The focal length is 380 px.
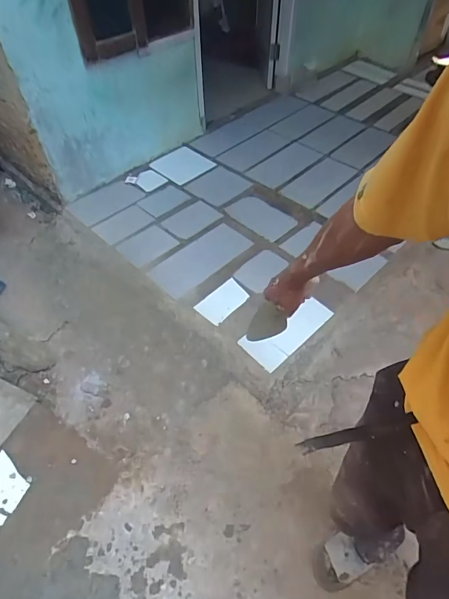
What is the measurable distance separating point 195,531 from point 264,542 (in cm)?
23.8

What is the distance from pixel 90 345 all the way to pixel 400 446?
4.854 ft

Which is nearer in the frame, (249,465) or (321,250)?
(321,250)

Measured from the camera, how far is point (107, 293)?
74.81 inches

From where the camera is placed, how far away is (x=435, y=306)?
1.826 metres

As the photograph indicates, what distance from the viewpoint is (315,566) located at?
1.202 meters

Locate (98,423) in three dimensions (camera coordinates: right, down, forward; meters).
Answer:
(-0.524, 0.514, 1.573)

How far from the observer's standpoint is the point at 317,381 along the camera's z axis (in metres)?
1.561

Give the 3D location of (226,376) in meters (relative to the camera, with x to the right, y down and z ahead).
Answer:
(0.009, 0.325, 1.593)

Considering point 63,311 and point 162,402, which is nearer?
point 162,402

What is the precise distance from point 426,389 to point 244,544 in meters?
1.110

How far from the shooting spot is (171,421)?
5.086 feet

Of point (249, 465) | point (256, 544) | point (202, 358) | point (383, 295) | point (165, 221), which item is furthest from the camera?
point (165, 221)

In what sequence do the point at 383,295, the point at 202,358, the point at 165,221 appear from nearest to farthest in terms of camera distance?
the point at 202,358 < the point at 383,295 < the point at 165,221

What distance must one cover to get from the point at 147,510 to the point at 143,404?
43.8 centimetres

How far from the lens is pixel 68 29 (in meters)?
1.782

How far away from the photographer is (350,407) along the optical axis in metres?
1.523

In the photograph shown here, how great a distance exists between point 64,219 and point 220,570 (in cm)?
203.3

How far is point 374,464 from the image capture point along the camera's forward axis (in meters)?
0.663

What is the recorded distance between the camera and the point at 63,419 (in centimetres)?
155.6

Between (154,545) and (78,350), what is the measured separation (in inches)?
34.96

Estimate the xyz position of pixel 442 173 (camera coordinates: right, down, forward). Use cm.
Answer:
(17.0, -9.8, 29.6)
